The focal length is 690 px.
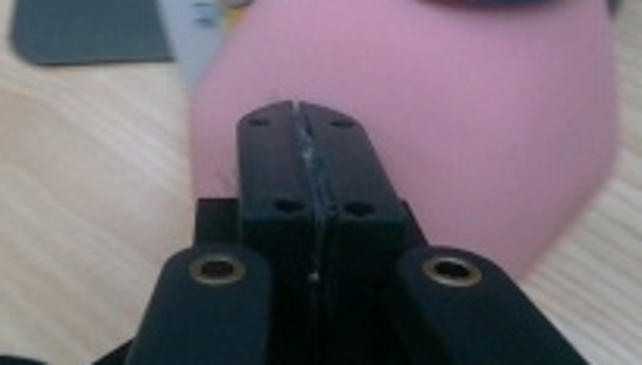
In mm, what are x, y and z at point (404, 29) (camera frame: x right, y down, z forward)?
(12, -23, 102)

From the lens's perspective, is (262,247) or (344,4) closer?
(262,247)

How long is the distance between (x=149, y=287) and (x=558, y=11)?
0.408 ft

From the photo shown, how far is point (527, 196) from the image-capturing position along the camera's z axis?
4.52 inches

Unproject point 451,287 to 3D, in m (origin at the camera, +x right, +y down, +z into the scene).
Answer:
(0.013, 0.011, 0.074)

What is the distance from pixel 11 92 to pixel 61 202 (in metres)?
0.048

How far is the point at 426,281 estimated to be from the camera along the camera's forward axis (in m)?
0.075

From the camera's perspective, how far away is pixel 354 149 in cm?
9.7

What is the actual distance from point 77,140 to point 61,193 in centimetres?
2.0

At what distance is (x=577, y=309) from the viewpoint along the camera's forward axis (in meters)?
0.194

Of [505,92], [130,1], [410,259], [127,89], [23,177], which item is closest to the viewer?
[410,259]

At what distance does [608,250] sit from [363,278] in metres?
0.144

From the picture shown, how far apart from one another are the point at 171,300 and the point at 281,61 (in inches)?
2.61

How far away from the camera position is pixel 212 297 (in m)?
0.069

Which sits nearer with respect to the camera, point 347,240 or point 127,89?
point 347,240

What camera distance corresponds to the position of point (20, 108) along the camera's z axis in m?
0.208

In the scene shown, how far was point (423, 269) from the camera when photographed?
0.077 metres

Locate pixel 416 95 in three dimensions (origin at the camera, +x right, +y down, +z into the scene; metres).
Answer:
(0.014, -0.013, 0.105)

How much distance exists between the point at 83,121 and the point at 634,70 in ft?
0.611

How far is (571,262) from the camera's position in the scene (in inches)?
7.93

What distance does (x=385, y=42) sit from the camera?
4.13 inches

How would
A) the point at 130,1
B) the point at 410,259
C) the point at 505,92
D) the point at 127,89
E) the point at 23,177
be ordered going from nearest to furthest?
the point at 410,259, the point at 505,92, the point at 23,177, the point at 127,89, the point at 130,1

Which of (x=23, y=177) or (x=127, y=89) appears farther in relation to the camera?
(x=127, y=89)
